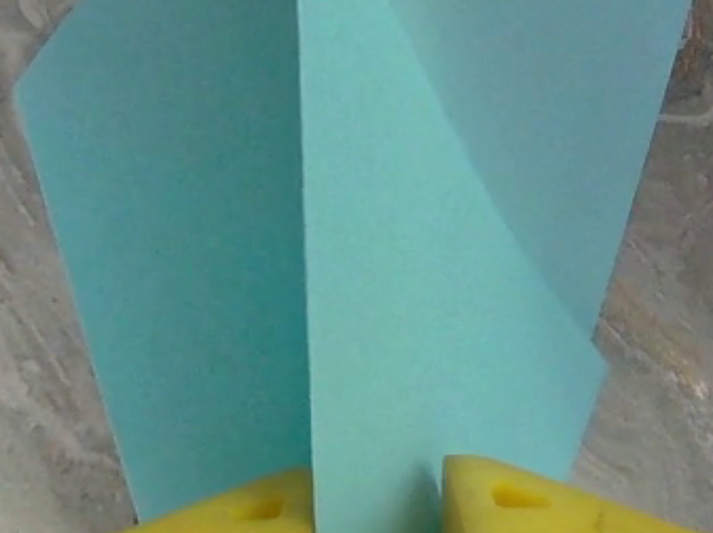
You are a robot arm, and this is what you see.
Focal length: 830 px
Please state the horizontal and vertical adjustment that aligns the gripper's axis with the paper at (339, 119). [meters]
Left by 0.006 meters; up by 0.039 meters.
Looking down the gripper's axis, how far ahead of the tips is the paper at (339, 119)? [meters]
0.018 meters.
